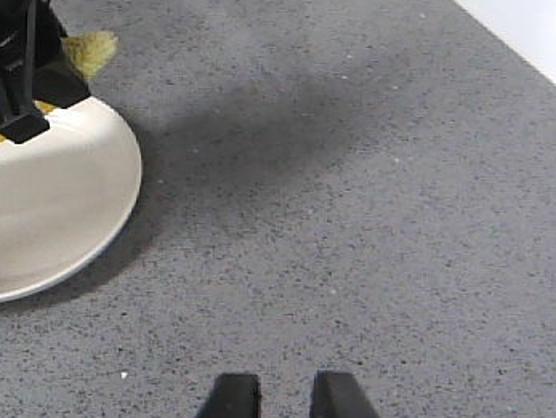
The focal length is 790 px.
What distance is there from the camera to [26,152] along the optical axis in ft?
1.925

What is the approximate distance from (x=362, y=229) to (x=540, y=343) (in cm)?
13.9

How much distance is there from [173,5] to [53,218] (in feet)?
0.842

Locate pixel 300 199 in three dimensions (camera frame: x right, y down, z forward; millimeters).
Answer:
(16, -7, 569)

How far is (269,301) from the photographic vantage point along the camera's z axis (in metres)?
0.511

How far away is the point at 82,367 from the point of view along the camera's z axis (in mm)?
482

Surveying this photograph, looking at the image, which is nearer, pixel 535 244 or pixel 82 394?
pixel 82 394

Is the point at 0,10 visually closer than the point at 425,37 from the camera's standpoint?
Yes

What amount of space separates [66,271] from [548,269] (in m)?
0.313

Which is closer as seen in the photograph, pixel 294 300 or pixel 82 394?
pixel 82 394

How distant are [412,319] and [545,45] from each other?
26.7 cm

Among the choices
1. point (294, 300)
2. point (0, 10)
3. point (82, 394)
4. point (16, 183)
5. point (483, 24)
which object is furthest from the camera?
point (483, 24)

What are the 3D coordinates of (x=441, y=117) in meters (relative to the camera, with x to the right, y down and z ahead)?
(0.128, -0.071, 0.620)

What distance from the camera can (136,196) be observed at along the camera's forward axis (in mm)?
538

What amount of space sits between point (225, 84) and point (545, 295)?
0.989 ft

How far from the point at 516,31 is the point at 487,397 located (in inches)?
12.82

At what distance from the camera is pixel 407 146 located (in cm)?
60.1

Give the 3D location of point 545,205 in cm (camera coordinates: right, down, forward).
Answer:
(18.8, -0.2, 55.8)

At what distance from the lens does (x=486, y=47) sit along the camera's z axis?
2.217 feet

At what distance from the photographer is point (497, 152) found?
1.949 feet

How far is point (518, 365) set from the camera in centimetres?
47.6

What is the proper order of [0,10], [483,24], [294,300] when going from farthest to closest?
[483,24], [294,300], [0,10]

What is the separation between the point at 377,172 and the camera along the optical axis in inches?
23.02
